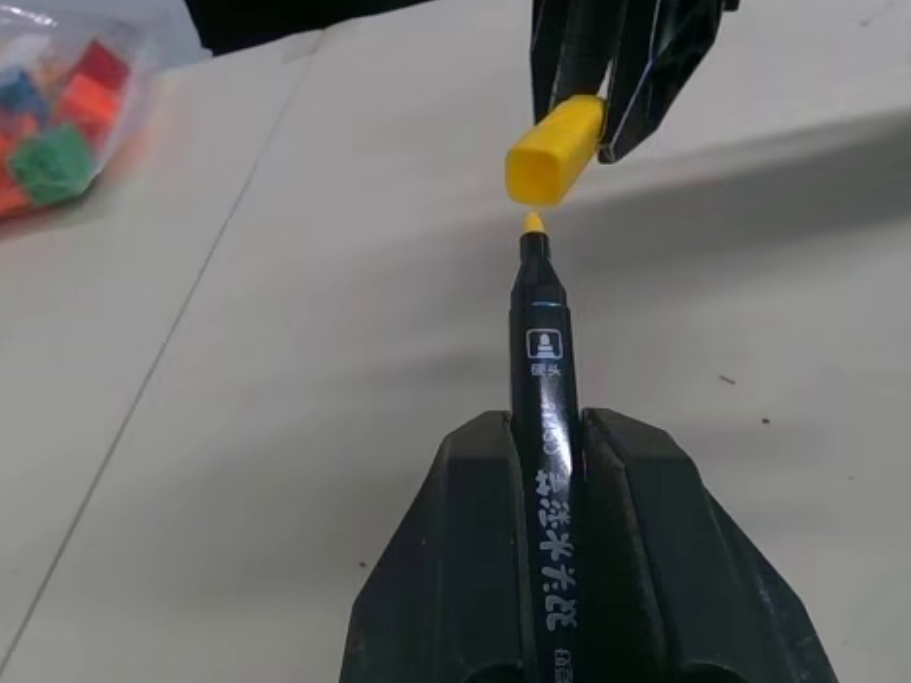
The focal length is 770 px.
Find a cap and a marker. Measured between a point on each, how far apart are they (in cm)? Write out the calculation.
Cap: at (554, 148), depth ≈ 12.4 cm
Marker: at (542, 471), depth ≈ 8.7 cm
Gap across the image ≈ 4.8 cm
Depth gap = 12.4 - 8.7 = 3.7 cm
Distance = √(gap across the image² + depth gap²) = √(4.8² + 3.7²) = 6.1 cm
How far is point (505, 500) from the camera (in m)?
0.074
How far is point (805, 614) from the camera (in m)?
0.064
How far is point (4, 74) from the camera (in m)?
0.483
